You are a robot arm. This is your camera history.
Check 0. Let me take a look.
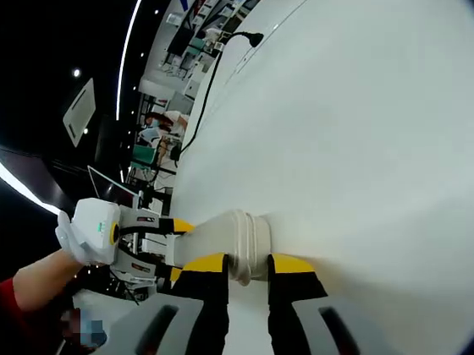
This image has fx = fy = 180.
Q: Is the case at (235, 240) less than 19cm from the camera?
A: yes
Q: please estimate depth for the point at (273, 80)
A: approximately 20.7cm
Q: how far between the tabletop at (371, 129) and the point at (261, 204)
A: approximately 11.5cm
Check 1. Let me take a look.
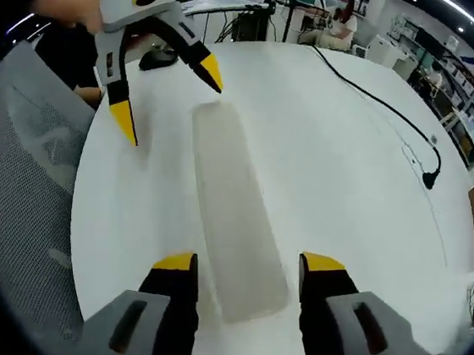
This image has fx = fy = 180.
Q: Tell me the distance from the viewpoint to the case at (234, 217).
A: approximately 17.9cm
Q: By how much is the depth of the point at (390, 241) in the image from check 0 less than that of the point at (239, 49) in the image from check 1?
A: 32.0cm
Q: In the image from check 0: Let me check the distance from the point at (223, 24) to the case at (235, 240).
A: approximately 617.8cm
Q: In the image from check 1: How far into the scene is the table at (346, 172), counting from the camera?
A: approximately 20.9cm
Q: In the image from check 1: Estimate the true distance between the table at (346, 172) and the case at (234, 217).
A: approximately 15.9cm
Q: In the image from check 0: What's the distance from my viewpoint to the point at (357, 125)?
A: approximately 9.5cm
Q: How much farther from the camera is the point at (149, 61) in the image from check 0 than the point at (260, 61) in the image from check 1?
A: 468.8cm
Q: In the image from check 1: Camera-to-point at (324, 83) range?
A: approximately 31.9cm
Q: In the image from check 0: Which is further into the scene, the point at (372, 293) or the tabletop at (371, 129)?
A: the tabletop at (371, 129)
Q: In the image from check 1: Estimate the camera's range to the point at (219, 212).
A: approximately 18.1cm
